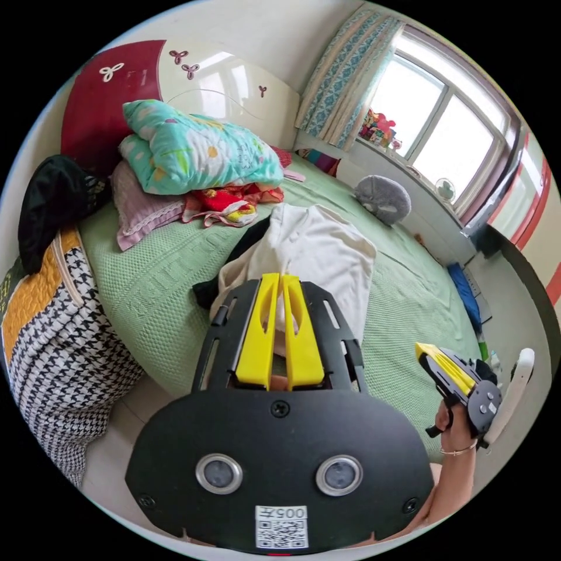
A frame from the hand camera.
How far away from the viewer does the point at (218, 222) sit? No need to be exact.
40 centimetres

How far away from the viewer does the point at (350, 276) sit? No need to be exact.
32 centimetres

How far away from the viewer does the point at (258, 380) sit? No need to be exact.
6 centimetres

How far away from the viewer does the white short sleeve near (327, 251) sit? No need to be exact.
30 centimetres

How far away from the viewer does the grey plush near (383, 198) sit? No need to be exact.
96 centimetres

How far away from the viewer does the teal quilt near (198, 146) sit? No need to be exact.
24 centimetres

